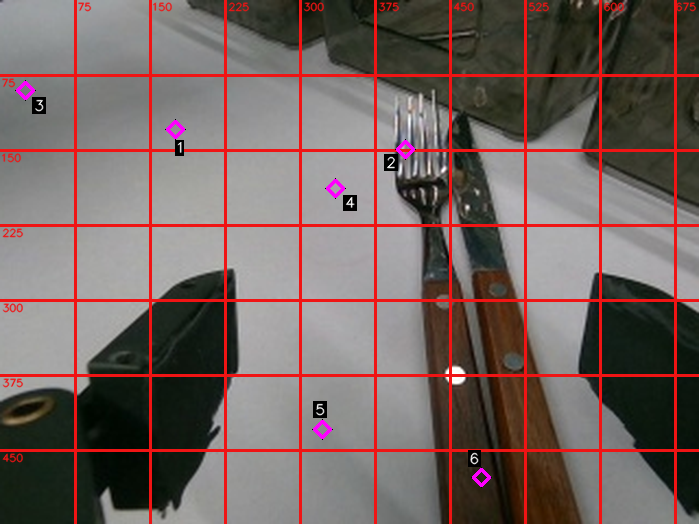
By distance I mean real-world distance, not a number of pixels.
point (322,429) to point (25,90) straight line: 317 millimetres
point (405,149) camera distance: 223 millimetres
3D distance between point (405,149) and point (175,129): 129 millimetres
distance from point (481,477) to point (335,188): 134 millimetres
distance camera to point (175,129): 262 millimetres
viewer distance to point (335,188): 211 millimetres
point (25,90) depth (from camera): 317 millimetres
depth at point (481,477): 116 millimetres
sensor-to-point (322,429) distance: 138 millimetres
